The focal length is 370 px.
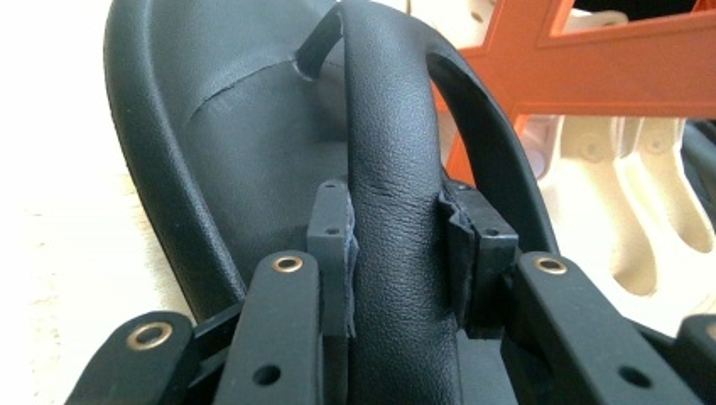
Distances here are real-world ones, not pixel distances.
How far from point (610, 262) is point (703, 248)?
86 mm

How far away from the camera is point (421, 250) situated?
0.291ft

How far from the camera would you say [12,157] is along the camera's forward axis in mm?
140

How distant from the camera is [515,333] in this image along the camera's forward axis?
7.1 centimetres

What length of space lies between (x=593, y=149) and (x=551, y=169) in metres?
0.074

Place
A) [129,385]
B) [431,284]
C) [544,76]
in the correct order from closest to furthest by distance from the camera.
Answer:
[129,385], [431,284], [544,76]

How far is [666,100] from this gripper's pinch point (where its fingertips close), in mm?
97

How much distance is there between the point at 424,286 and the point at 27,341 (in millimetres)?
131

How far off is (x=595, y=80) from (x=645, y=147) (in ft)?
0.665

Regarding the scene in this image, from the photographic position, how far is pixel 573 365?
0.050 m

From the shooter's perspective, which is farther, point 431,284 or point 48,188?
point 48,188

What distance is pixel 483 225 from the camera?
7.8 centimetres

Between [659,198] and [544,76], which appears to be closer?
[544,76]

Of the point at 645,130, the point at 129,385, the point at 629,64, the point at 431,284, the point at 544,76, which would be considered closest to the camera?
the point at 129,385

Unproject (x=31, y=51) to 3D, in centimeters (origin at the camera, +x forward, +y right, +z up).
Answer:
(15.9, -14.3, 6.6)

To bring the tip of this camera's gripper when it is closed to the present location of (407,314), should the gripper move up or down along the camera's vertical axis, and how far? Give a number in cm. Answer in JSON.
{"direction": "down", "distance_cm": 2.4}

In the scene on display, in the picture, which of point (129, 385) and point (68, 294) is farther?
point (68, 294)

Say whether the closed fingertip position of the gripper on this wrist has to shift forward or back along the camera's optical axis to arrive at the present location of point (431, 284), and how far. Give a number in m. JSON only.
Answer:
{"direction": "back", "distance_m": 0.025}

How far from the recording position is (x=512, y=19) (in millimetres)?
153

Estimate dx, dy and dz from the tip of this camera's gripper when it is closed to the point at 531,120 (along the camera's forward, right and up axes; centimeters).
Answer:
(6.7, 7.5, 4.2)

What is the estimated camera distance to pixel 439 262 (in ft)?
0.293

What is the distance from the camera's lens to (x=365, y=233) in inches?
3.52

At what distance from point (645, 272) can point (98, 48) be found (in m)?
0.308

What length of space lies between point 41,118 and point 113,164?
0.033 m

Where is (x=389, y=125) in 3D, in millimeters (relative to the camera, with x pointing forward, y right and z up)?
(97, 8, 20)

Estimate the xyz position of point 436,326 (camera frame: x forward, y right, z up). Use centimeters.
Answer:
(8.4, 1.8, -2.9)

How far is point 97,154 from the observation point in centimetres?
15.4
